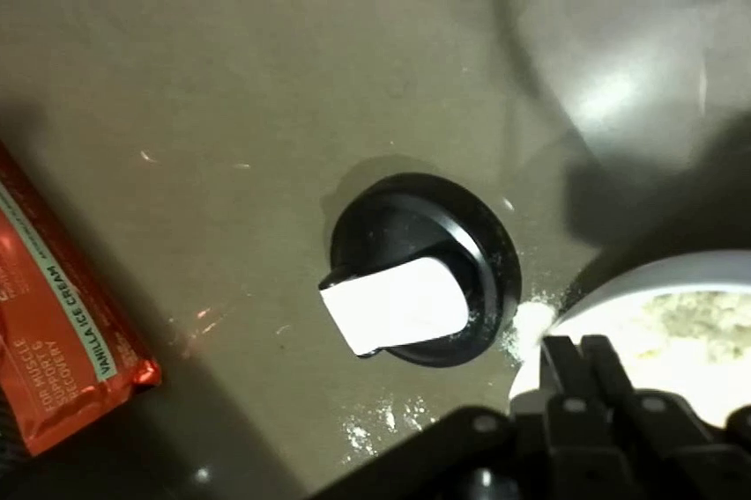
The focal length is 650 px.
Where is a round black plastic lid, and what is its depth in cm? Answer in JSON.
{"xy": [422, 248], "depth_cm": 27.7}
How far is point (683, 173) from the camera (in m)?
0.242
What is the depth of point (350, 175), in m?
0.313
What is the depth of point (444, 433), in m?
0.117
